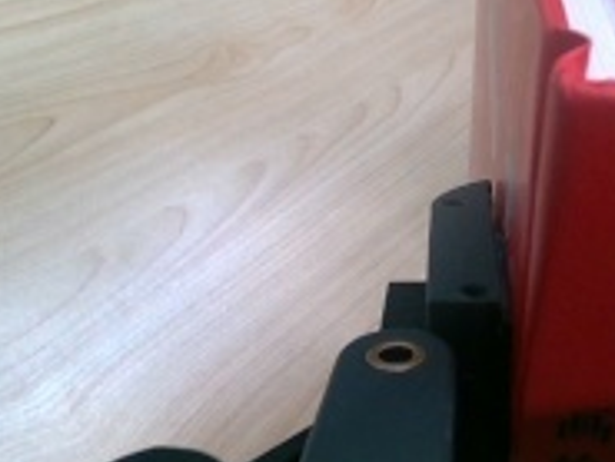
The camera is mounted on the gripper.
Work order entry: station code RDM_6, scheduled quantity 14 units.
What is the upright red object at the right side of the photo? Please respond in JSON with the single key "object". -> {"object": "book"}
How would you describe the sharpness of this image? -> Soft and somewhat blurry
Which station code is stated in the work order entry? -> The station code stated in the work order entry is RDM_6.
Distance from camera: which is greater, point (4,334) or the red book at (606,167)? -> point (4,334)
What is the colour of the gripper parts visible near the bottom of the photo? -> Black or very dark grey
